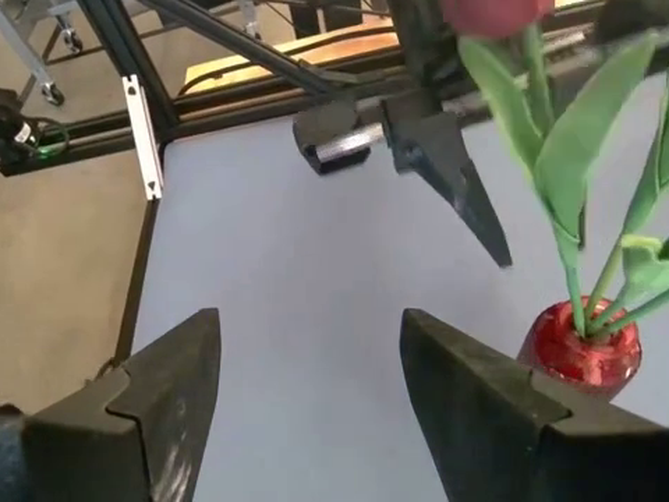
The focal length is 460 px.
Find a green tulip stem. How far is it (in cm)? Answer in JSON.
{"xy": [535, 50], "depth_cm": 19.5}
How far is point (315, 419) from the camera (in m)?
0.362
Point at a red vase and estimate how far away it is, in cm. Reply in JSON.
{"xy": [594, 364], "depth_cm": 23.1}
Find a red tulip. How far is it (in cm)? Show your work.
Location: (477, 23)
Opposite edges: (445, 19), (535, 19)
Size in pixels = 535 - 445 = 90 px
True size ≈ 3.6 cm
Distance from the camera = focal length · true size / size in pixels = 460 · 3.6 / 90 = 18.4 cm
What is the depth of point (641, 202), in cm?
17.5
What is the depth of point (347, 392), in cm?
36.7
